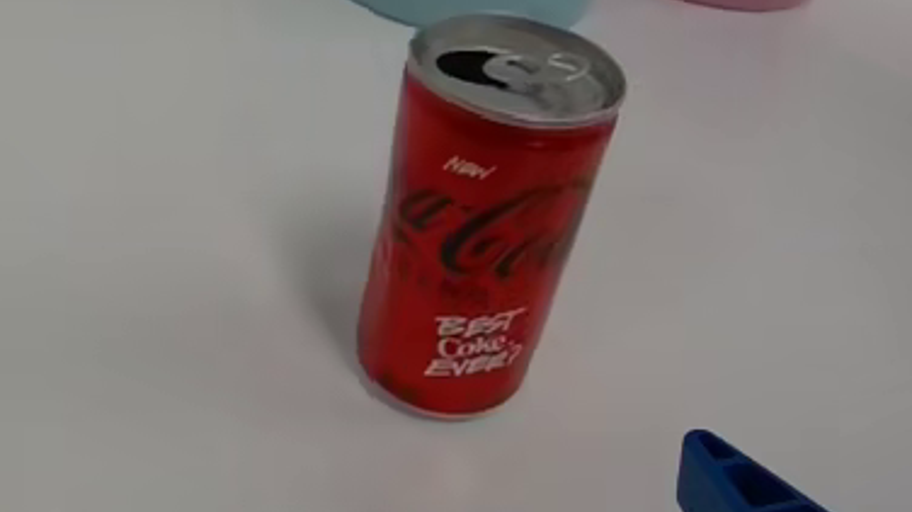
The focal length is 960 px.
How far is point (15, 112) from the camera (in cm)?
36.7
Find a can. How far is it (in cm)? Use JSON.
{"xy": [493, 154], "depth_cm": 21.4}
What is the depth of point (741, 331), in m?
0.31
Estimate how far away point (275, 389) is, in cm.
26.8
